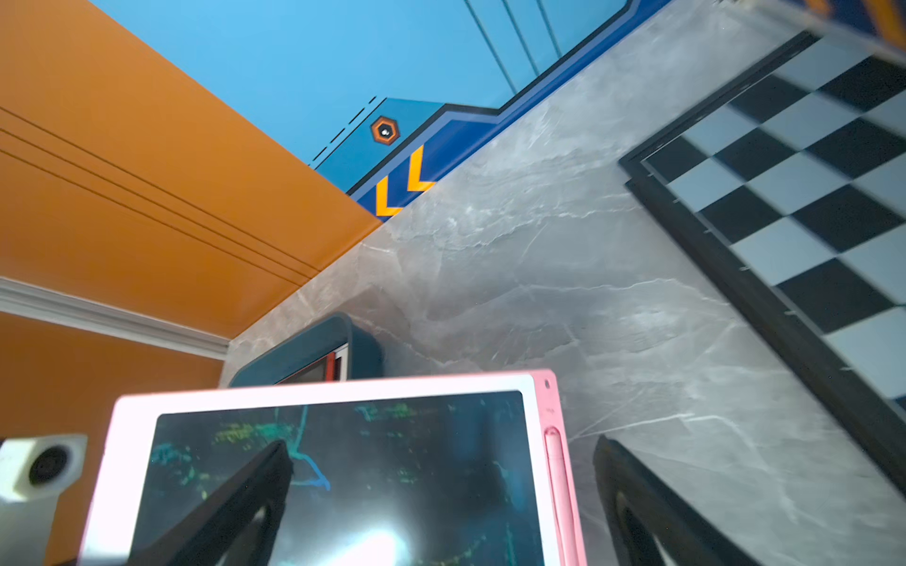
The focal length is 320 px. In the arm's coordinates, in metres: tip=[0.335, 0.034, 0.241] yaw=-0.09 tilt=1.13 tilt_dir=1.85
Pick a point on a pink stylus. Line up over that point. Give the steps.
Pink stylus: pixel (552, 435)
Where the gripper would land: (617, 474)
Offset right in the image ≈ -0.011 m
Offset up in the image ≈ 0.017 m
Image right, in the arm's axes = (cos(yaw), sin(yaw)) = (cos(-0.09), sin(-0.09)) = (0.996, -0.090)
Image up, in the arm's axes = (-sin(yaw), cos(yaw)) = (0.090, 0.996)
Move = offset right · image right + offset up · image up = -0.011 · (0.996, -0.090) + 0.017 · (0.090, 0.996) = (-0.009, 0.018) m
Target = tip + move = (0.335, 0.034) + (-0.009, 0.018) = (0.326, 0.052) m
Length of the move = √((-0.009)² + 0.018²) = 0.02012 m
Lined up already (within 0.02 m)? 0.02012 ≥ 0.02, so no
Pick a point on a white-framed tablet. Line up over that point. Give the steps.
White-framed tablet: pixel (420, 461)
Where the gripper would land: (617, 474)
Offset right in the image ≈ -0.077 m
Offset up in the image ≈ 0.004 m
Image right, in the arm's axes = (cos(yaw), sin(yaw)) = (cos(-0.09), sin(-0.09)) = (0.996, -0.090)
Image up, in the arm's axes = (-sin(yaw), cos(yaw)) = (0.090, 0.996)
Move = offset right · image right + offset up · image up = -0.077 · (0.996, -0.090) + 0.004 · (0.090, 0.996) = (-0.076, 0.011) m
Target = tip + move = (0.335, 0.034) + (-0.076, 0.011) = (0.259, 0.045) m
Length of the move = √((-0.076)² + 0.011²) = 0.077 m
Lined up already (within 0.02 m)? 0.077 ≥ 0.02, so no
